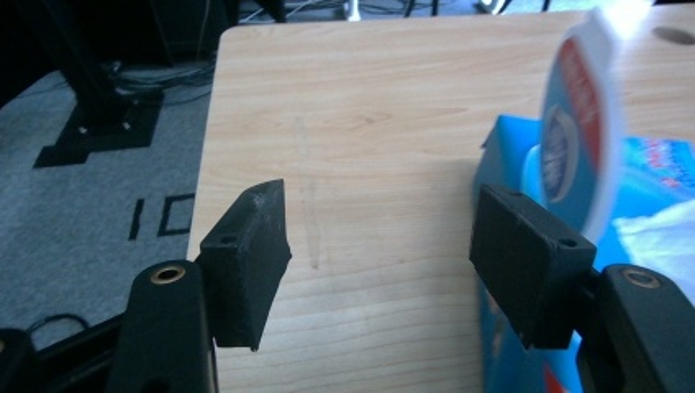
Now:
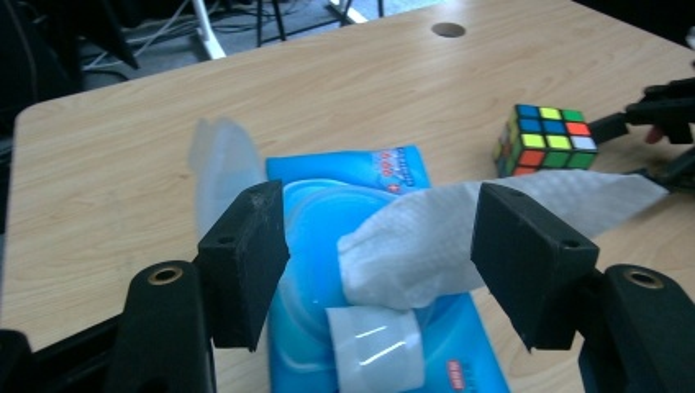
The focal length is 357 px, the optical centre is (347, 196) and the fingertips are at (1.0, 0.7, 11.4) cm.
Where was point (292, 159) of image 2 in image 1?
[525, 122]
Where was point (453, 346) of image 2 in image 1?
out of view
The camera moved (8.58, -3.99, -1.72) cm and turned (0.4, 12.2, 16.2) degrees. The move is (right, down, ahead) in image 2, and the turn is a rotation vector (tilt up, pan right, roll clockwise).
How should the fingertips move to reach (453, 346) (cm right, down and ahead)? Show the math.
Match in image 1: out of view, so can't triangulate
Depth by eye ≈ 16.6 cm
Right of the camera = (x − centre x) × depth / focal length = (453 − 347) × 16.6 / 357 = 4.9 cm
Down from the camera = (y − centre y) × depth / focal length = (346 − 196) × 16.6 / 357 = 7.0 cm
From the fingertips = (right, down, depth) − fingertips = (4.9, 7.0, 16.6) − (1.0, 0.7, 11.4) = (3.9, 6.3, 5.2) cm
If I closed now, would that point be between the fingertips? no
